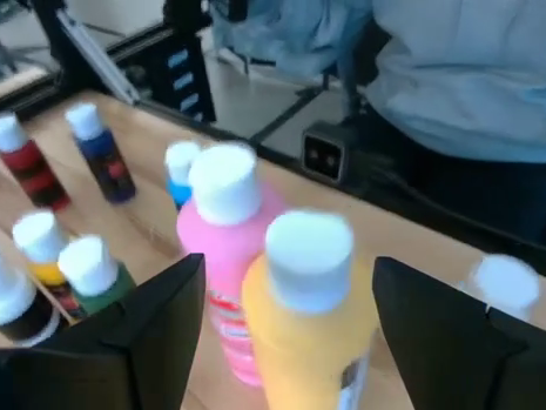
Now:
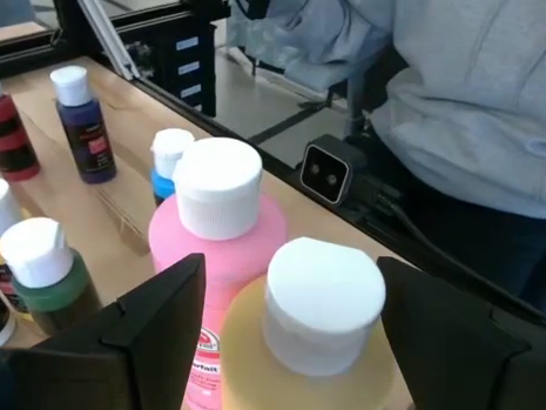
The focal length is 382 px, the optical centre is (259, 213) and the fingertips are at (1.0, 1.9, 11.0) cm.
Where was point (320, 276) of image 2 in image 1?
[310, 233]
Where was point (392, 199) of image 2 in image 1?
[387, 168]
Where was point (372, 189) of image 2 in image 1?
[368, 163]
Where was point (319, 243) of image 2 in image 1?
[305, 213]
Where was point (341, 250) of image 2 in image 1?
[320, 216]
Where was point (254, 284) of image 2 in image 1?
[262, 256]
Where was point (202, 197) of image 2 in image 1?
[214, 194]
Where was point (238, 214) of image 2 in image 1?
[245, 201]
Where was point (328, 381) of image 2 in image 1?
[326, 315]
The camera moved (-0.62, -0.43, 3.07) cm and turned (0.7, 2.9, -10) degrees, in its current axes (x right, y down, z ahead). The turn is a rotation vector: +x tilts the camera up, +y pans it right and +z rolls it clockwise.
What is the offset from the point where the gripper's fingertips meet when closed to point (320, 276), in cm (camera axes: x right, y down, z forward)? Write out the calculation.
Match in image 1: (310, 233)
Lens distortion: small
Without the rotation = (310, 233) rotated by (-0.7, -2.9, 10) degrees = (286, 244)
Parallax in x = 286 − 320 = -34 px
Pixels from centre = 286 − 259 = 27 px
Depth = (focal length × move right − pixels from centre × move ahead) ÷ parallax = (382 × (-0.62) − 27 × 3.07) ÷ (-34) = (-236.84 − 82.89) ÷ (-34) = -319.73 ÷ (-34) = 9.4 cm
Right of the camera = (x − centre x) × depth ÷ focal length = (320 − 259) × 9.4 ÷ 382 = 1.5 cm
Down from the camera = (y − centre y) × depth ÷ focal length = (276 − 213) × 9.4 ÷ 382 = 1.6 cm
Offset = (right, down, depth) − fingertips = (1.5, 1.6, 9.4) − (1.0, 1.9, 11.0) = (0.5, -0.3, -1.6) cm
Between the fingers? yes
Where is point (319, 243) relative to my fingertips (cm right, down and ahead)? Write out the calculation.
Match in image 1: (305, 213)
Lens distortion: small
Without the rotation = (305, 213) rotated by (-0.7, -2.9, 10) degrees = (284, 224)
Parallax in x = 284 − 319 = -35 px
Pixels from centre = 284 − 259 = 25 px
Depth = (focal length × move right − pixels from centre × move ahead) ÷ parallax = (382 × (-0.62) − 25 × 3.07) ÷ (-35) = (-236.84 − 76.75) ÷ (-35) = -313.59 ÷ (-35) = 9.0 cm
Right of the camera = (x − centre x) × depth ÷ focal length = (319 − 259) × 9.0 ÷ 382 = 1.4 cm
Down from the camera = (y − centre y) × depth ÷ focal length = (243 − 213) × 9.0 ÷ 382 = 0.7 cm
Offset = (right, down, depth) − fingertips = (1.4, 0.7, 9.0) − (1.0, 1.9, 11.0) = (0.4, -1.2, -2.0) cm
Between the fingers? maybe
